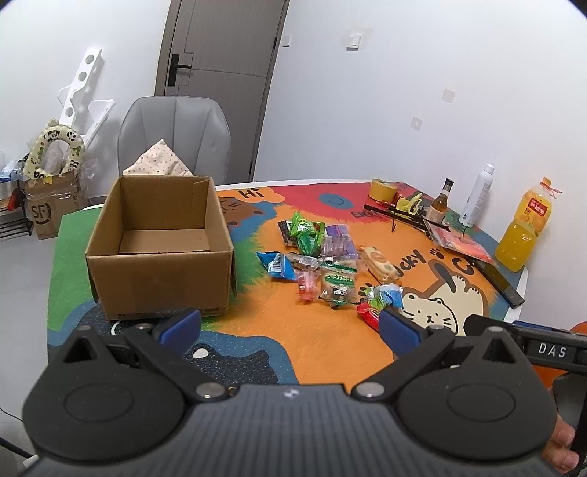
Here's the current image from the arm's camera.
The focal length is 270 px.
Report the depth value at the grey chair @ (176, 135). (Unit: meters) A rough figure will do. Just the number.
1.01
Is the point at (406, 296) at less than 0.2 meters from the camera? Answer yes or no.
no
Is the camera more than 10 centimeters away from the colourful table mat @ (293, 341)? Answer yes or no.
yes
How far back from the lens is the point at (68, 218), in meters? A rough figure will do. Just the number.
0.40
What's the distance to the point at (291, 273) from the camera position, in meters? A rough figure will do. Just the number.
0.40
